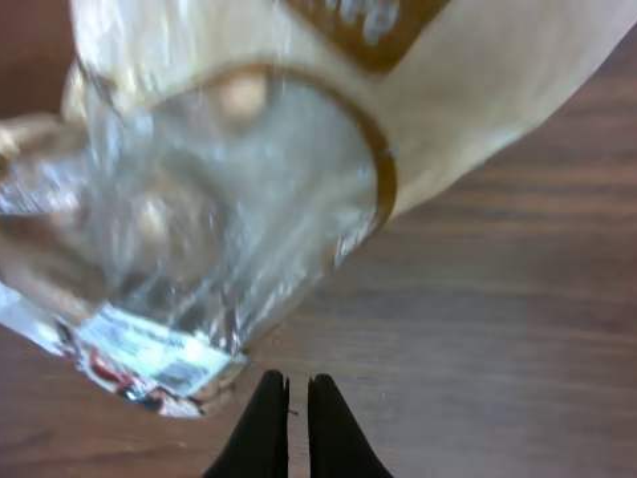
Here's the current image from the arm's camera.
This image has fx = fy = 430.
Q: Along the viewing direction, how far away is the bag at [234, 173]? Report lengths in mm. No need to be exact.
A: 143 mm
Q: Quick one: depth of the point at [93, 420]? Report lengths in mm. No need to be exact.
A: 225 mm
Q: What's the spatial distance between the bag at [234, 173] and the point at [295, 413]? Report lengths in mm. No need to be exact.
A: 85 mm
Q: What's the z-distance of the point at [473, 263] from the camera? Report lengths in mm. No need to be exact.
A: 151 mm
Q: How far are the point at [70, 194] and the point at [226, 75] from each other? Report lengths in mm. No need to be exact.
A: 67 mm
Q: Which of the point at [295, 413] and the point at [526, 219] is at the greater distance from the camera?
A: the point at [526, 219]
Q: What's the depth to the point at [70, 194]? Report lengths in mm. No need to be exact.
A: 144 mm
